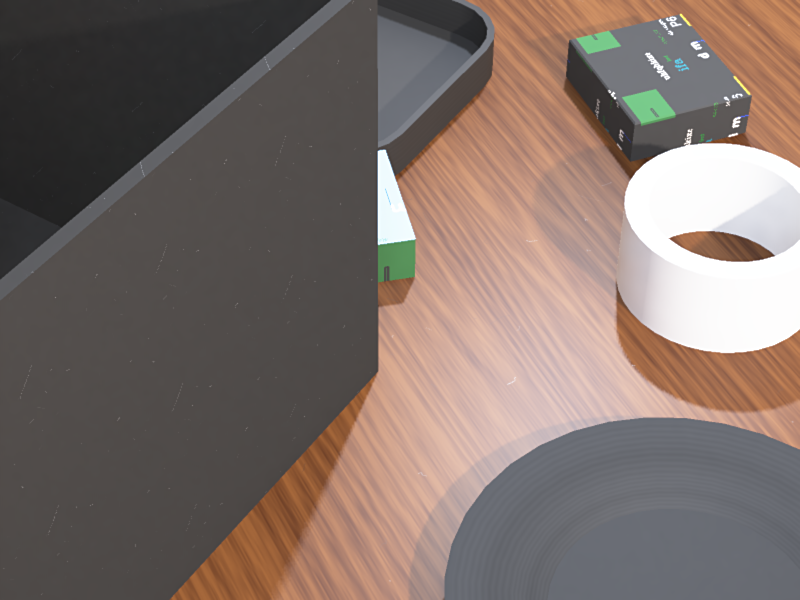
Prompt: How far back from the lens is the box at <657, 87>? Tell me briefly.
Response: Around 97.2 centimeters.

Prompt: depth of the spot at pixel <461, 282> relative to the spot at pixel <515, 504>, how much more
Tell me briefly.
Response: Roughly 11.9 centimeters.

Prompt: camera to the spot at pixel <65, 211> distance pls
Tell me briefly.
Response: That's 91.2 centimeters.

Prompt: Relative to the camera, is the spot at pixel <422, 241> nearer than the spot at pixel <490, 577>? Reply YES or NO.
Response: NO

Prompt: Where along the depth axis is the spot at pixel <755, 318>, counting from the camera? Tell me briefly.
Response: I'd say 85.2 centimeters.

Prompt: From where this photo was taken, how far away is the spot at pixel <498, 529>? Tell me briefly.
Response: Looks like 77.1 centimeters.

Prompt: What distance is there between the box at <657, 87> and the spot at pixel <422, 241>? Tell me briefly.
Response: Approximately 16.0 centimeters.

